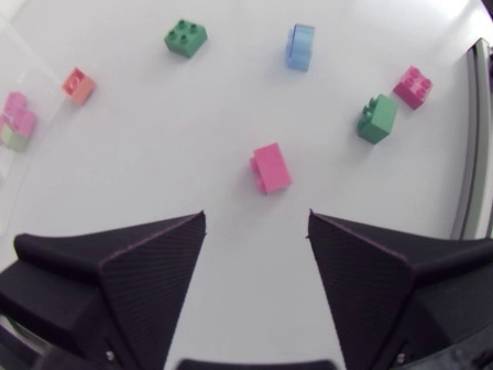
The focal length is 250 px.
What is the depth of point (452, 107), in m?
0.218
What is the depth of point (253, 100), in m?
0.223
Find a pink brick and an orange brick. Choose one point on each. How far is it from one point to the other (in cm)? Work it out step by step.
Pink brick: at (271, 166), depth ≈ 17.6 cm
Orange brick: at (77, 84), depth ≈ 21.4 cm
Offset across the image ≈ 22.2 cm
Depth offset = 21.4 - 17.6 = 3.8 cm
Distance = sqrt(offset across the image^2 + depth offset^2) = sqrt(22.2^2 + 3.8^2) = 22.5 cm
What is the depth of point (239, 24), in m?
0.246
